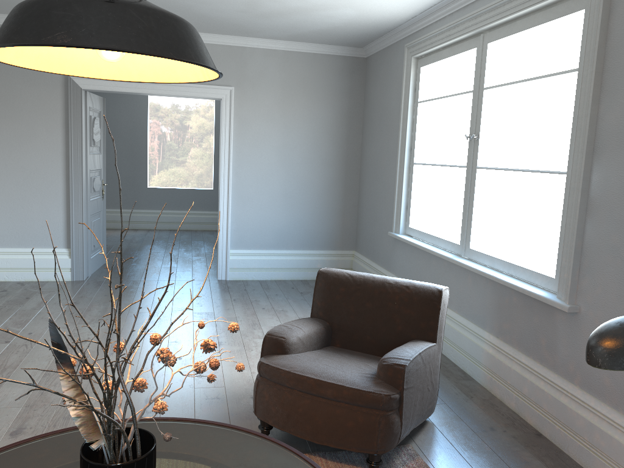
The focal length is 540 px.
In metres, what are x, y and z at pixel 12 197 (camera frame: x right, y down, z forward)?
(-3.17, -0.35, 5.72)

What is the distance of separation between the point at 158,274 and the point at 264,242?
1321 millimetres

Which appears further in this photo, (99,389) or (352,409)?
(99,389)

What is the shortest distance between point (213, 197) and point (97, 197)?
3765 millimetres

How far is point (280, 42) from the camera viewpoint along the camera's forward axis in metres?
6.03

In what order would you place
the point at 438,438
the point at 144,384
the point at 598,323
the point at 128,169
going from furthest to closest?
1. the point at 128,169
2. the point at 438,438
3. the point at 598,323
4. the point at 144,384

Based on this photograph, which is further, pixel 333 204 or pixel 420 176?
pixel 333 204

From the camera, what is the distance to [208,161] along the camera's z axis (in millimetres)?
12333

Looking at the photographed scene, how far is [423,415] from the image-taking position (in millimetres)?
2864

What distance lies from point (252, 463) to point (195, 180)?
11.0 m

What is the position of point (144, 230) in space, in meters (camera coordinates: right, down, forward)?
(-3.02, 0.00, 9.76)

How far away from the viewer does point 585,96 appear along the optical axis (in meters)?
2.77

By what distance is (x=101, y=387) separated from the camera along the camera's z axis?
4.30 feet

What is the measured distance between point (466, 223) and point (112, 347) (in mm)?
2803

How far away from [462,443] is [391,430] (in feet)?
2.15

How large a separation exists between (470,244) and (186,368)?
2.23 m

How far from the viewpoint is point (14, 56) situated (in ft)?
4.10

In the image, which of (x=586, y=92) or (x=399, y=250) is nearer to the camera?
(x=586, y=92)

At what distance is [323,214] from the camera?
255 inches

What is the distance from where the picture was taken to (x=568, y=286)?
2.85 meters

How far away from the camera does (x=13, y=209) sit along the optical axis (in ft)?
18.8

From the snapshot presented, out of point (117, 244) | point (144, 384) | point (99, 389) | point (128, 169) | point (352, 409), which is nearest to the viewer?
point (144, 384)

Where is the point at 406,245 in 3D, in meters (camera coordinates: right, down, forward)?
(0.89, 0.14, 5.09)
